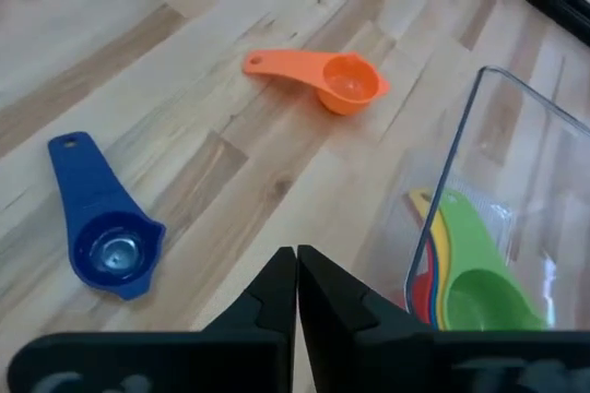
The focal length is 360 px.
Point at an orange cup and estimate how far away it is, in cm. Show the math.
Location: (344, 78)
Edges: (273, 50), (376, 97)
Span in pixels = sqrt((376 - 273)**2 + (97 - 50)**2) = 113 px
Real span ~ 10.8 cm
Distance = focal length * real span / span in pixels = 360 * 10.8 / 113 = 34.4 cm
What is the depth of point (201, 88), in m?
0.316
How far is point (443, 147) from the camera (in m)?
0.377
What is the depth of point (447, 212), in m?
0.258
